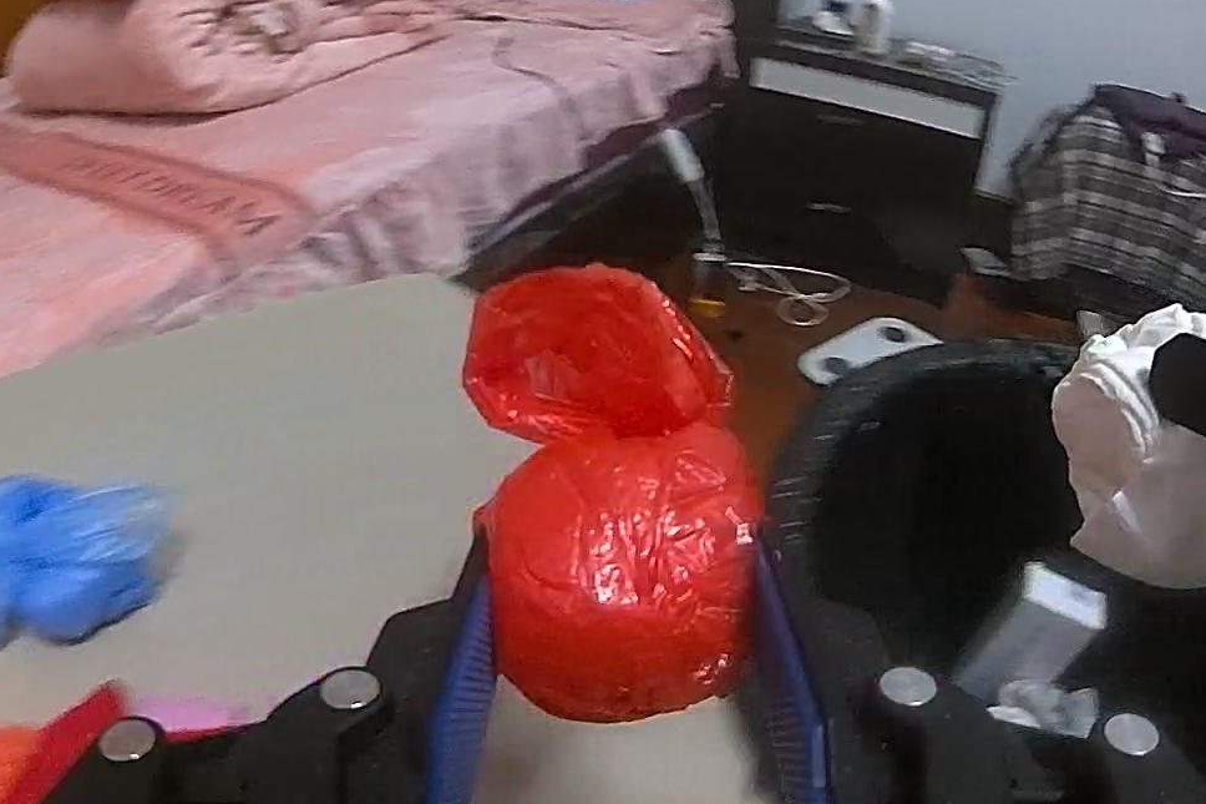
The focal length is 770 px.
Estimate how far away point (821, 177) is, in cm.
148.1
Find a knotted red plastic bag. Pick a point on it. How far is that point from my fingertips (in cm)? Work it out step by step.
Where the fingertips would meet: pixel (624, 547), depth: about 13.1 cm
Knotted red plastic bag: pixel (614, 571), depth: about 10.1 cm
Ahead = object depth - fingertip depth = 10.1 - 13.1 = -3.0 cm
Right of the fingertips: about -0.1 cm
Down from the fingertips: about -0.4 cm
Straight-line distance = sqrt(ahead^2 + right^2 + down^2) = sqrt((-3.0)^2 + (-0.1)^2 + (-0.4)^2) = 3.0 cm
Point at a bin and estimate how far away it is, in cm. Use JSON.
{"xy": [826, 459], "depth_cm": 30.5}
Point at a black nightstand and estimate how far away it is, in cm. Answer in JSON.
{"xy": [864, 135], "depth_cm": 139.4}
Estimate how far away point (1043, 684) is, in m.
0.373
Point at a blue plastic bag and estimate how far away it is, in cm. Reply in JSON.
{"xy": [41, 565], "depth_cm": 21.8}
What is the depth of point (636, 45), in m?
1.373
